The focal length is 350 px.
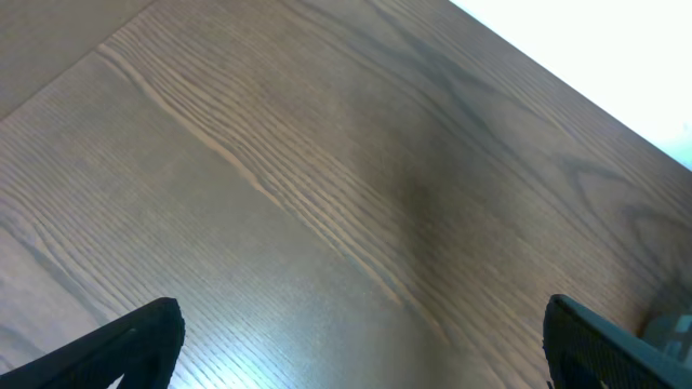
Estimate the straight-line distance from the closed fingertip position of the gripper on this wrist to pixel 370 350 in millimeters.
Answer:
279

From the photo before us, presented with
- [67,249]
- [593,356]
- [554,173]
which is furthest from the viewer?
[554,173]

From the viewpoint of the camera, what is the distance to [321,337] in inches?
13.57

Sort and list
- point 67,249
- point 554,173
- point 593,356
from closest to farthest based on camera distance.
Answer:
point 593,356
point 67,249
point 554,173

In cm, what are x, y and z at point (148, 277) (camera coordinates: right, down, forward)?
(-19.8, 8.2, 34.5)

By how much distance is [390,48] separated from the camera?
0.439 meters

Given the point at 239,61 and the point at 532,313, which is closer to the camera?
the point at 532,313

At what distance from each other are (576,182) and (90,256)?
538 mm

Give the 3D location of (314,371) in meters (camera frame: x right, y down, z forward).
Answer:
(-0.033, 0.170, 0.336)

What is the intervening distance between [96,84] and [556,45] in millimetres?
541

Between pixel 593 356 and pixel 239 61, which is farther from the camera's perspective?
pixel 239 61

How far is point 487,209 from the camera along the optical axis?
1.294 ft

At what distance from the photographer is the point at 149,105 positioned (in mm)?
392

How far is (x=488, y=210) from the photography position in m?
0.394

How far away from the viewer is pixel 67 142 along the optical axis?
0.373 meters

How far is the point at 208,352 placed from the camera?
0.333m

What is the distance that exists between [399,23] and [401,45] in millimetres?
34

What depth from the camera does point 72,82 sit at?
391 mm

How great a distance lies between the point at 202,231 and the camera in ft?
1.185

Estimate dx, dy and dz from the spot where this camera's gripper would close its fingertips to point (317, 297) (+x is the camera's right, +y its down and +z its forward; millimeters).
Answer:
(-30, 70, 259)

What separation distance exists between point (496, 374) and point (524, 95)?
32.6 centimetres

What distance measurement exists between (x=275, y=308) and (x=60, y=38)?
39.0 centimetres

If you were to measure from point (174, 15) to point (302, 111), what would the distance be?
20.2 cm

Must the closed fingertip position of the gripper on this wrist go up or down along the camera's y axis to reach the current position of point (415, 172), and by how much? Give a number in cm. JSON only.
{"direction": "up", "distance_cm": 5.9}

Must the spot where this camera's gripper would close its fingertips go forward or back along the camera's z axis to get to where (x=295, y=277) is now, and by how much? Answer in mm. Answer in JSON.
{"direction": "forward", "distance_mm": 262}

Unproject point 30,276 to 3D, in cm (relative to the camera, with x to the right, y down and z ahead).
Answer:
(-30.8, 7.9, 33.7)

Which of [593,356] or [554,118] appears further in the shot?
[554,118]
